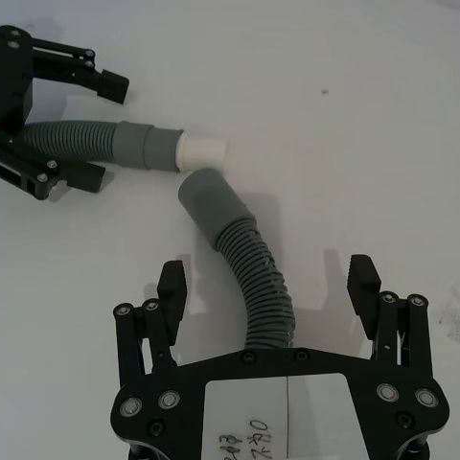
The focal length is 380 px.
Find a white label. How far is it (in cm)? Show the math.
Pixel: (265, 409)
Edge pixels: (204, 416), (356, 416)
Size in the image = 356 - 204 = 152 px
Physical size ≈ 4.0 cm
Depth = focal length * physical size / size in the image = 380 * 4.0 / 152 = 10.0 cm
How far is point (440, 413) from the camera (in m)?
0.10
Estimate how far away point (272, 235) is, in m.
0.20
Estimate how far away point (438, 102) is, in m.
0.24
